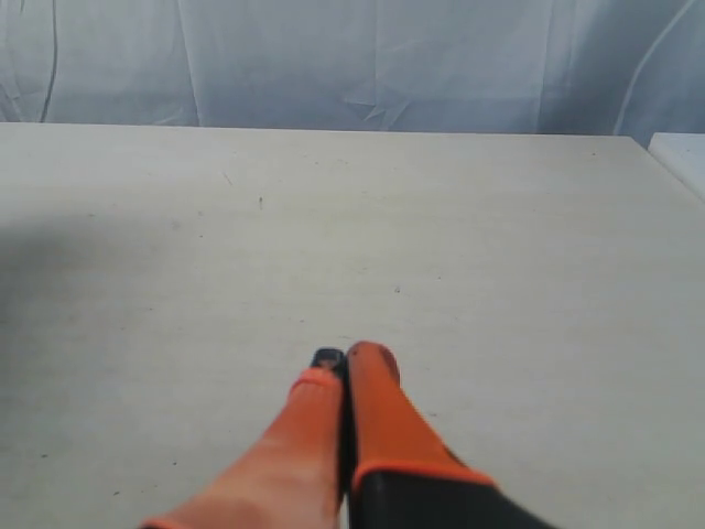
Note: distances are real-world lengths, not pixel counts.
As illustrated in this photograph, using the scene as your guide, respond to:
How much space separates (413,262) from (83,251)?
278 millimetres

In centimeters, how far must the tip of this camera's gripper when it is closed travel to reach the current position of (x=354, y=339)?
26.5

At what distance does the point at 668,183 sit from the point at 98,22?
2.353 feet

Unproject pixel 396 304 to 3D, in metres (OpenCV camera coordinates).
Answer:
(0.035, 0.048, 0.415)

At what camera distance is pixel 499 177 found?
0.596m

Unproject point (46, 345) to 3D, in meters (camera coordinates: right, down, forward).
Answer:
(-0.205, 0.070, 0.369)

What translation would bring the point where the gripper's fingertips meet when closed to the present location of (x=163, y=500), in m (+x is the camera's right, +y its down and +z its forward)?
(-0.096, 0.102, 0.164)

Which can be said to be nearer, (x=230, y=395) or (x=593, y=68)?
(x=230, y=395)

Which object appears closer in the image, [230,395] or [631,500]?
[631,500]

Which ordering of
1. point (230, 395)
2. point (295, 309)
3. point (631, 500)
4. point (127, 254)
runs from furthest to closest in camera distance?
point (127, 254) > point (295, 309) > point (230, 395) > point (631, 500)

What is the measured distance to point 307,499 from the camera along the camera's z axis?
2.50 inches

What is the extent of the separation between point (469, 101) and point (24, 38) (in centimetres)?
60.4

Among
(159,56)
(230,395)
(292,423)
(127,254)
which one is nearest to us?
(292,423)

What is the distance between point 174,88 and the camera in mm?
749

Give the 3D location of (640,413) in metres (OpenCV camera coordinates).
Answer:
(0.179, 0.106, 0.339)

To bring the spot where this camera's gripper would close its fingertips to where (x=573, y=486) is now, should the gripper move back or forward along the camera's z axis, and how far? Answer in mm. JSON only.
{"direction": "forward", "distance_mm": 178}

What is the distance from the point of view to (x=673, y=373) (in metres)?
0.369

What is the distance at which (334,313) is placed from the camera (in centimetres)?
40.4

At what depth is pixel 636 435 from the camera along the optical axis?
1.071 ft

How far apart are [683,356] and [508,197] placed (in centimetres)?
22.8

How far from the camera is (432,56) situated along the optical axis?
71.2 centimetres

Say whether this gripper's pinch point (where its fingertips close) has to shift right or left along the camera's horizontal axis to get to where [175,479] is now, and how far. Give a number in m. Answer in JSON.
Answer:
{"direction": "left", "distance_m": 0.093}

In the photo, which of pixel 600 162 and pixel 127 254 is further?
pixel 600 162

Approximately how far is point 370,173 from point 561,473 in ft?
1.200

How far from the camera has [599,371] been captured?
1.202 ft

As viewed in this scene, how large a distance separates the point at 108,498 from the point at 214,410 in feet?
0.231

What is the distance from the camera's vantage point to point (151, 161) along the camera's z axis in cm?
60.3
